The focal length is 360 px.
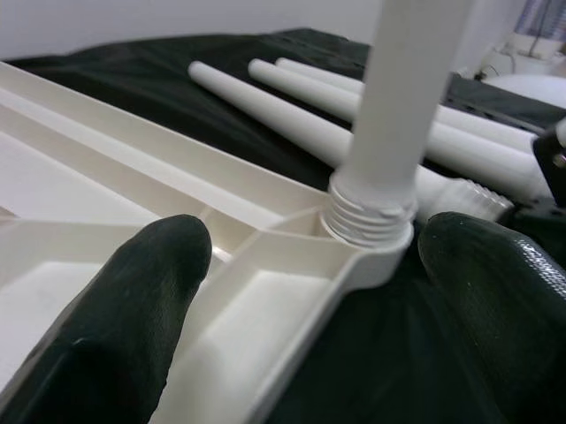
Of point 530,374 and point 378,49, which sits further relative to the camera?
point 378,49

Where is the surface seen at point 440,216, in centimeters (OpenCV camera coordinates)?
(4.1, 0.2, 9.5)

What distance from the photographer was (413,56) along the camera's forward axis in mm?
145

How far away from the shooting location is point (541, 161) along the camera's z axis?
0.700 feet

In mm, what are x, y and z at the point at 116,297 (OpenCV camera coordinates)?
(-29, 14, 60)

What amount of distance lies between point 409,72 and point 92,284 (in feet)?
0.458

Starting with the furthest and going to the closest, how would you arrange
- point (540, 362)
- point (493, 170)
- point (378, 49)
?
point (493, 170) > point (378, 49) > point (540, 362)

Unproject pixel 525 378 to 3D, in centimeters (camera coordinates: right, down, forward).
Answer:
(4.3, 3.0, 6.4)

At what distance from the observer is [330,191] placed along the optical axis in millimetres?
196

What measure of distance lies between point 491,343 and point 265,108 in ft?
1.006

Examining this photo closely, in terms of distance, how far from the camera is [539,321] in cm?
6.1

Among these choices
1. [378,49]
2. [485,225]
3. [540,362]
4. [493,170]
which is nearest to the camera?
[540,362]

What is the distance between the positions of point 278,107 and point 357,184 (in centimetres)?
18.2

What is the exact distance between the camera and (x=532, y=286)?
63mm

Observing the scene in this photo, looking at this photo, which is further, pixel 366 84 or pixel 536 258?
pixel 366 84

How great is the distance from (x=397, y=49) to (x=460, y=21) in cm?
2.5

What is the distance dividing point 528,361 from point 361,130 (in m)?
0.121

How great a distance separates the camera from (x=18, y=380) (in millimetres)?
54

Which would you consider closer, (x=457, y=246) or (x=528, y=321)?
(x=528, y=321)

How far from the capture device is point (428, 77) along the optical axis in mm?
151

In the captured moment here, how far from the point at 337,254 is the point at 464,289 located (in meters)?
0.117

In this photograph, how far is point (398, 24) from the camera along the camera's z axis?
138 mm

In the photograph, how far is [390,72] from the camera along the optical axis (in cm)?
14.8
